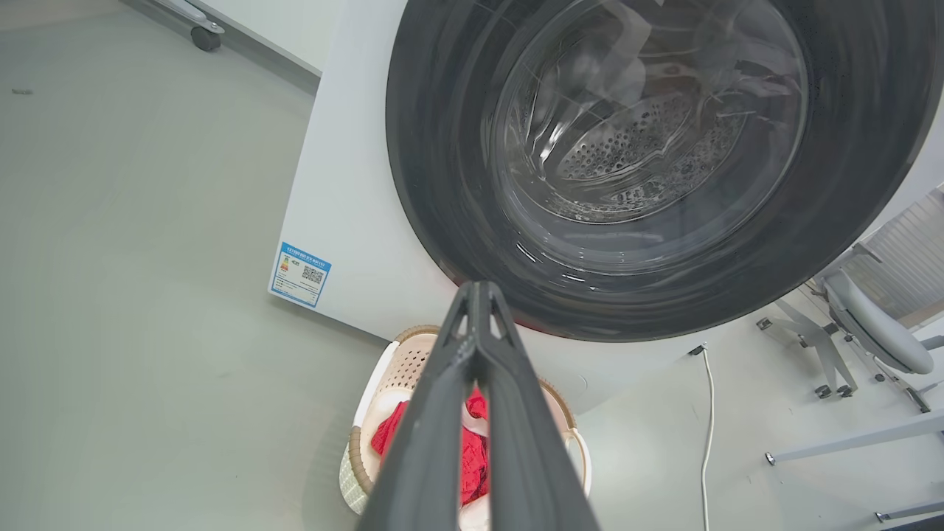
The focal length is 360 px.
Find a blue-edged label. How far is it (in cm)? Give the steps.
Location: (299, 277)
Endpoints: (277, 266), (323, 286)
Span in the image = √((323 − 277)² + (286 − 266)²) = 50 px
Actual span ≈ 7.1 cm
Distance = focal length × actual span ÷ span in the image = 360 × 7.1 ÷ 50 = 51.1 cm
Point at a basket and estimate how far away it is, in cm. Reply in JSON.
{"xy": [358, 458], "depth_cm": 37.2}
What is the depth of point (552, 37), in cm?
30.7
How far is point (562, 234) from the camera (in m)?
0.440
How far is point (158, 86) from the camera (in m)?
0.752
